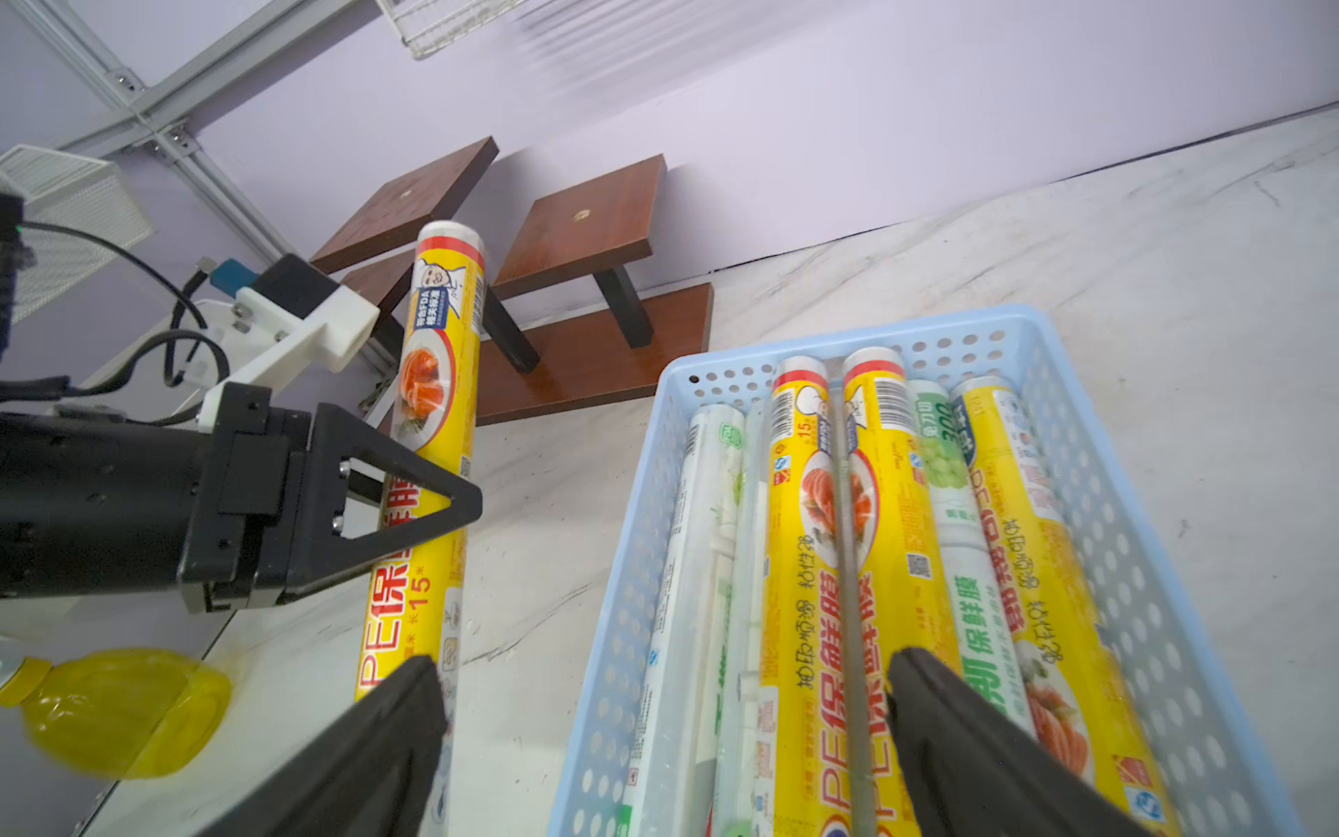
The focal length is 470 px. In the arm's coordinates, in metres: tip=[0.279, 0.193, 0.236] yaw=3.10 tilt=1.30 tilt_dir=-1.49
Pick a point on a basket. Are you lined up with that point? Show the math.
Basket: pixel (1215, 777)
Spot straight below the gripper: (798, 808)
Error right in the picture ~ 0.143 m
Error up in the picture ~ 0.005 m
Picture right, in the arm's axes = (cos(yaw), sin(yaw)) = (cos(3.10), sin(3.10)) = (-0.999, 0.042)
Picture up, in the arm's axes = (-sin(yaw), cos(yaw)) = (-0.042, -0.999)
Move = error right * picture right + error up * picture up = 0.143 * (-0.999, 0.042) + 0.005 * (-0.042, -0.999) = (-0.143, 0.001) m
Target = tip + move = (0.279, 0.193) + (-0.143, 0.001) = (0.136, 0.194) m
Length of the move = sqrt((-0.143)**2 + 0.001**2) = 0.143 m
Lined up (within 0.02 m)? 0.143 >= 0.02, so no
